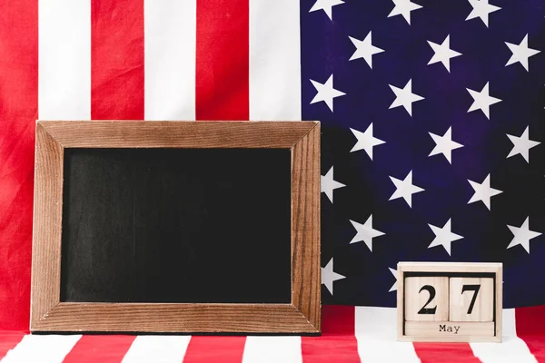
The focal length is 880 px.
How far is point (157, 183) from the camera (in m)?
1.081
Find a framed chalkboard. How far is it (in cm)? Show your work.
Pixel: (175, 228)
Endpoints: (34, 228), (317, 225)
Size in pixels = √((317 - 34)² + (228 - 225)²) = 283 px
Actual size ≈ 34.9 cm
Distance = focal length · actual size / size in pixels = 880 · 34.9 / 283 = 108.5 cm
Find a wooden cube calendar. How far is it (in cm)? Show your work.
Pixel: (450, 301)
Endpoints: (397, 300), (500, 302)
Size in pixels = √((500 - 397)² + (302 - 300)²) = 103 px
Actual size ≈ 12.2 cm
Distance = focal length · actual size / size in pixels = 880 · 12.2 / 103 = 104.2 cm
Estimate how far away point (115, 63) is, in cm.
114.8
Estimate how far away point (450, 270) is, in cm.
102.7
